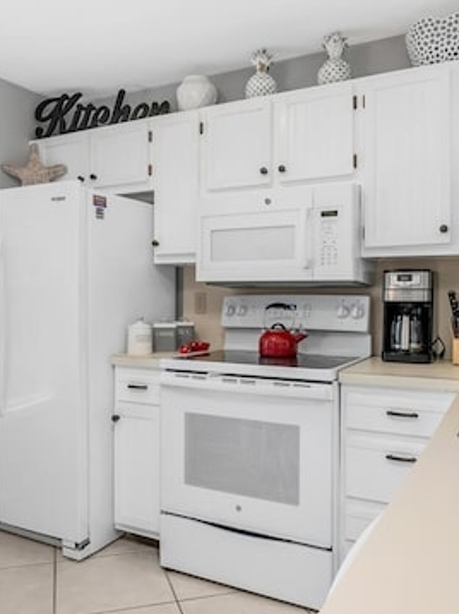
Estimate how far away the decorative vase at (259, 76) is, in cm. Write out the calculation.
Edges: (261, 48), (261, 96)
Actual span ≈ 23.7 cm
Span in the image = 96 - 48 = 48 px
Focal length ≈ 570 px
Distance from the camera = focal length · actual span / span in the image = 570 · 23.7 / 48 = 281.4 cm
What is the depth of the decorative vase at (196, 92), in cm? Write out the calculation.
Edges: (175, 92), (217, 92)
Actual span ≈ 22.2 cm
Span in the image = 217 - 175 = 42 px
Distance from the camera = focal length · actual span / span in the image = 570 · 22.2 / 42 = 301.3 cm
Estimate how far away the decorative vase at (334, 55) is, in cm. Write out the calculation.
Edges: (334, 32), (334, 83)
Actual span ≈ 23.7 cm
Span in the image = 83 - 32 = 51 px
Distance from the camera = focal length · actual span / span in the image = 570 · 23.7 / 51 = 264.9 cm
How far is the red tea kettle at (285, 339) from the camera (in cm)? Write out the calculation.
Edges: (259, 337), (307, 336)
Actual span ≈ 22.1 cm
Span in the image = √((307 - 259)² + (337 - 336)²) = 48 px
Distance from the camera = focal length · actual span / span in the image = 570 · 22.1 / 48 = 262.4 cm
